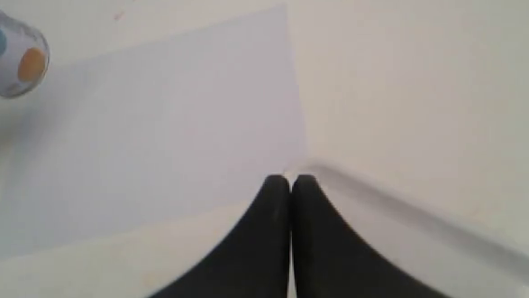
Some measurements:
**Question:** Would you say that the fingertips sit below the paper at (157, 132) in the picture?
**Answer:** Yes.

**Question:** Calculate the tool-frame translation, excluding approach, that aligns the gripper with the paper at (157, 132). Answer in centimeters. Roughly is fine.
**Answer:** You'd move 11 cm left and 9 cm down.

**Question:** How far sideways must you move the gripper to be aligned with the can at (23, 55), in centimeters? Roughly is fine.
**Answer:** 20 cm left or so.

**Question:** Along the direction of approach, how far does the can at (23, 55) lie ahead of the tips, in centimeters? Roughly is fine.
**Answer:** 24 cm more.

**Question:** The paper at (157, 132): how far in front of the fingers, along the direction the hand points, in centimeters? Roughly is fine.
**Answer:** 28 cm along the approach axis.

